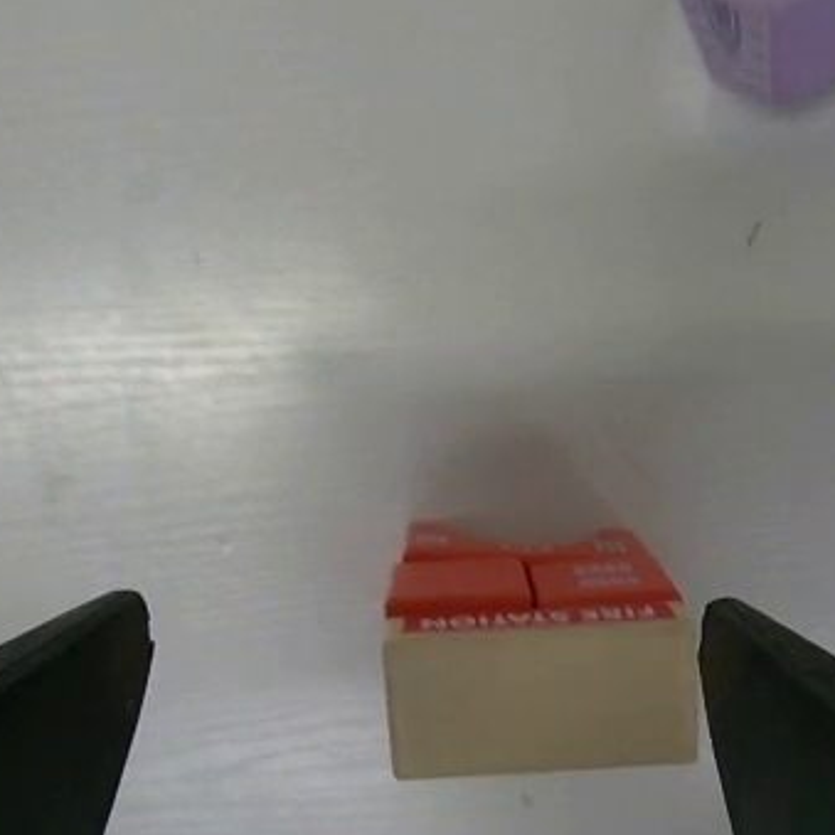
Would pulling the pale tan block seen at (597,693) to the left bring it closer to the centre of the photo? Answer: yes
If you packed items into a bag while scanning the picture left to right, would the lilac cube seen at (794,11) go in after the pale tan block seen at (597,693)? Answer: yes
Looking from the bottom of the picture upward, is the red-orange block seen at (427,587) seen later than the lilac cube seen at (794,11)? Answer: no
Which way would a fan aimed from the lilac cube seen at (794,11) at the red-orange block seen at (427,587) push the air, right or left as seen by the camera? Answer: left
